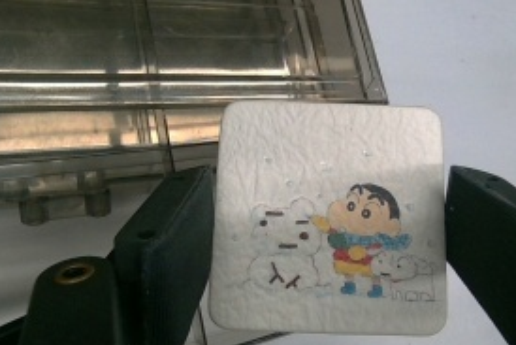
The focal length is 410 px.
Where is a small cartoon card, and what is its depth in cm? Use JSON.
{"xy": [330, 232], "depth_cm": 8.8}
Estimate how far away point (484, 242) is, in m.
0.08
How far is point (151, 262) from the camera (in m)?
0.06
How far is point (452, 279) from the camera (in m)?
0.28
